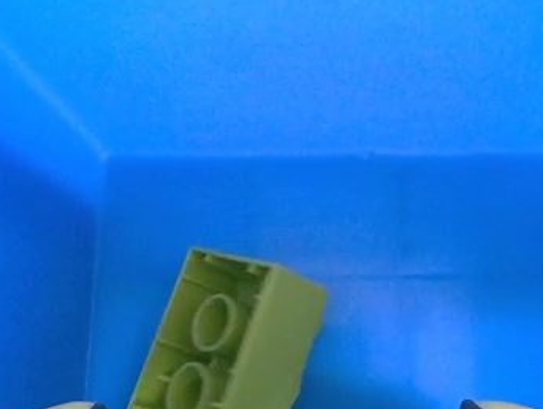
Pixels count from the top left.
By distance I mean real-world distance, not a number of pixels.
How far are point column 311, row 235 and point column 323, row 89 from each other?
Approximately 0.043 m

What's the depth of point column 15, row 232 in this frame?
Approximately 0.139 m

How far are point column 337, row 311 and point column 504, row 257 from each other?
Approximately 0.046 m

